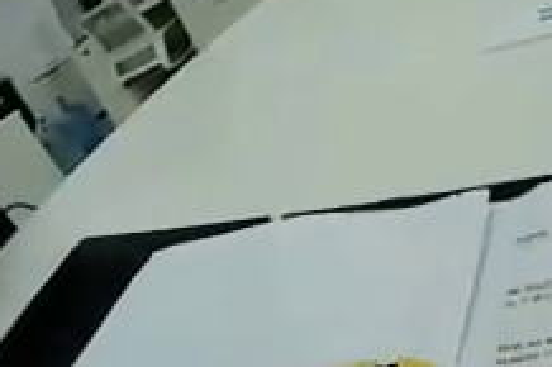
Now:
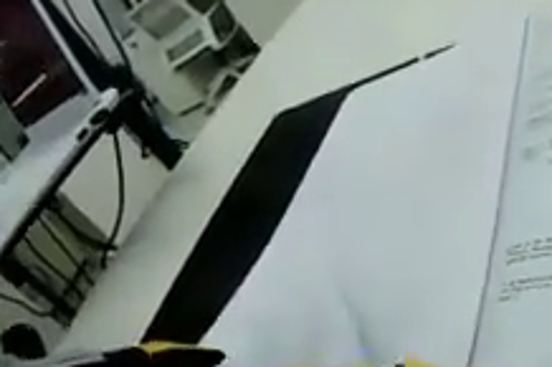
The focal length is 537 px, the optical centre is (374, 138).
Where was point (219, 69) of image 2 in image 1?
hidden
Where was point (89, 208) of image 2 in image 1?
out of view
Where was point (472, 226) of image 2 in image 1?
out of view
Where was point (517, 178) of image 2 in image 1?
out of view
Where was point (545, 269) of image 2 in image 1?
out of view
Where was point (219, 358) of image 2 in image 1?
out of view
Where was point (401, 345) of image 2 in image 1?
out of view
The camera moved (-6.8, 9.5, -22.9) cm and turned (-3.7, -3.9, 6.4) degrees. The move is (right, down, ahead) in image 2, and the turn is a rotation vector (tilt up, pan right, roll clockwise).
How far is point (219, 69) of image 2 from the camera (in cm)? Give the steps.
In image 1: hidden, so can't triangulate
Depth by eye ≈ 343.8 cm
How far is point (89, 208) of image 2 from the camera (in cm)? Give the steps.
In image 1: out of view, so can't triangulate
Depth by eye ≈ 184.2 cm
